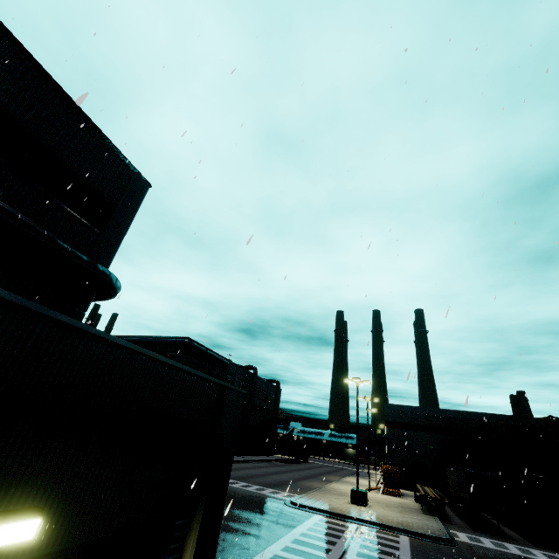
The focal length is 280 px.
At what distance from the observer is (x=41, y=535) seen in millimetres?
3279

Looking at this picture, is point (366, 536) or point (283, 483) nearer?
point (366, 536)

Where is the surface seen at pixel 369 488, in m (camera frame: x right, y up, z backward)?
(10.14, -23.46, -31.34)

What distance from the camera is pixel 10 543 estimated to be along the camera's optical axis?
2939 mm

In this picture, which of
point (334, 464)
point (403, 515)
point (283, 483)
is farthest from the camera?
point (334, 464)

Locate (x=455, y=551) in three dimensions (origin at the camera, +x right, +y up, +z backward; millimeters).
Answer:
(9996, -15453, -15875)

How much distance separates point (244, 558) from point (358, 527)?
10382 millimetres

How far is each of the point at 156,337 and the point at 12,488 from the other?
43.7m

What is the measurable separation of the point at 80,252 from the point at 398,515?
27.8m

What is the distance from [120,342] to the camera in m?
4.09

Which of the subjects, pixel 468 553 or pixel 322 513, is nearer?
pixel 468 553

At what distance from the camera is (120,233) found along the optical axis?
13312 millimetres

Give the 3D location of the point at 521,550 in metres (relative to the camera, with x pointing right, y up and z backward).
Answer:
(15.69, -17.62, -18.16)

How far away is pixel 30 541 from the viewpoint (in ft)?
10.4

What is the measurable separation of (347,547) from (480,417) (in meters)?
36.6

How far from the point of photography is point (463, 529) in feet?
71.0

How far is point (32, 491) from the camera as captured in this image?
3.23 meters

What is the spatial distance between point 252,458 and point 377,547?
1602 inches

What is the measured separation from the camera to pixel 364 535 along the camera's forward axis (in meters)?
16.2

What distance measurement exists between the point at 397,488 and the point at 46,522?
40034 millimetres

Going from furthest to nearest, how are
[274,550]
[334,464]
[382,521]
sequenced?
[334,464], [382,521], [274,550]

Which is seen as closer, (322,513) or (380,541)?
(380,541)

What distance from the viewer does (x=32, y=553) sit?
3.19 meters
